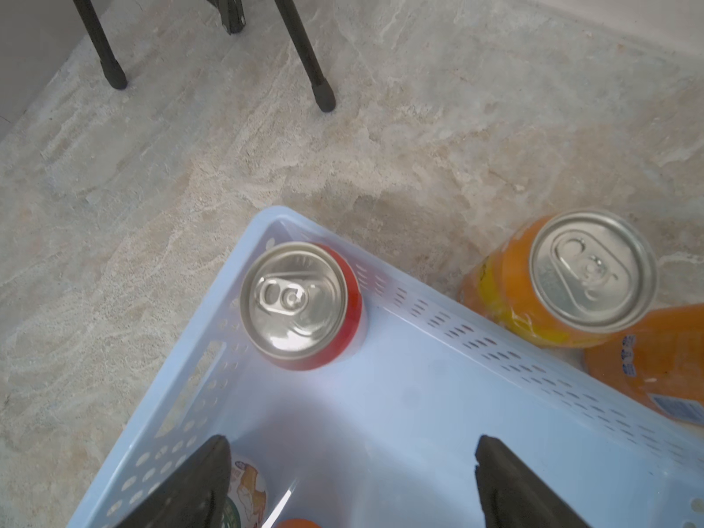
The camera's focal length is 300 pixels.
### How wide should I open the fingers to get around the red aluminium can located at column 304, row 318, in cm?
That'd be about 6.0 cm.

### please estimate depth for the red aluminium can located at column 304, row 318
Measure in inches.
I'd say 5.7 in.

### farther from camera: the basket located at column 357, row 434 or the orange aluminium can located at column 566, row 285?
the basket

